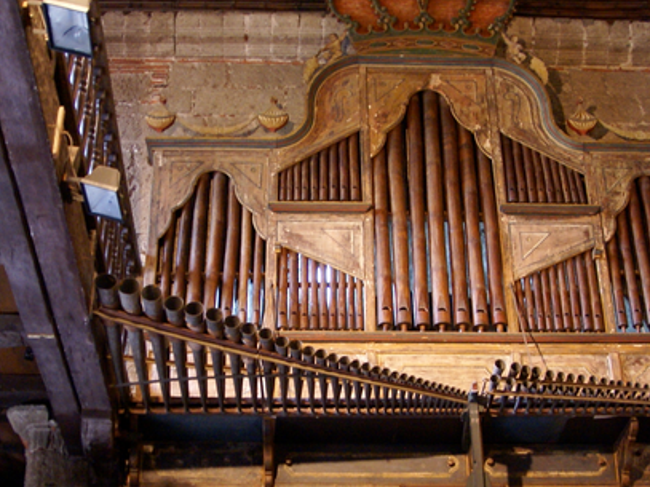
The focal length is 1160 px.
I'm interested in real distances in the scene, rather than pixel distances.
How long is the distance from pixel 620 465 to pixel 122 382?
139 inches

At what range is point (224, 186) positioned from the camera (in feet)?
29.6

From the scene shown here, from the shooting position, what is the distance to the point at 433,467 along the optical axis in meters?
8.11

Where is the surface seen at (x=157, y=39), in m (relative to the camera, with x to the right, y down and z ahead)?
(-1.50, -1.82, 10.44)

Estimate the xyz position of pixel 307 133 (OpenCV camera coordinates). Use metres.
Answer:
(-0.14, -0.88, 9.40)

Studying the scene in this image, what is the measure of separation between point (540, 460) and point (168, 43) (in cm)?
495

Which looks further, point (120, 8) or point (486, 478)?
point (120, 8)

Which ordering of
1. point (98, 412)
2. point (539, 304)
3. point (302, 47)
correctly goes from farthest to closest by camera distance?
point (302, 47) → point (539, 304) → point (98, 412)

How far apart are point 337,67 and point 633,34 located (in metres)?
2.87

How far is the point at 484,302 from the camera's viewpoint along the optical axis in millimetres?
8433

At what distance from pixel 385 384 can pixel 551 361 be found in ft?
5.40

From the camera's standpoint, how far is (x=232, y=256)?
8.63 metres

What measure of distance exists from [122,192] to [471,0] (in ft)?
14.1

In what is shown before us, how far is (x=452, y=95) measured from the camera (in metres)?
9.64

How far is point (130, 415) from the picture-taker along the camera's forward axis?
760 centimetres

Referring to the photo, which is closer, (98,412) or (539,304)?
(98,412)

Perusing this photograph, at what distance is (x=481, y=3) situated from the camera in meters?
9.98

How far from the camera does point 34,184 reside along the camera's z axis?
219 inches

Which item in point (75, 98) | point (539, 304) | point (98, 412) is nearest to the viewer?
point (75, 98)

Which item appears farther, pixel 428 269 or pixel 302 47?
pixel 302 47

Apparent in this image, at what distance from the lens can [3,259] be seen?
590 cm

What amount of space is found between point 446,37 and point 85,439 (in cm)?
468

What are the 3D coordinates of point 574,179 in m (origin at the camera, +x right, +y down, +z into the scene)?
(1.97, -0.50, 9.26)
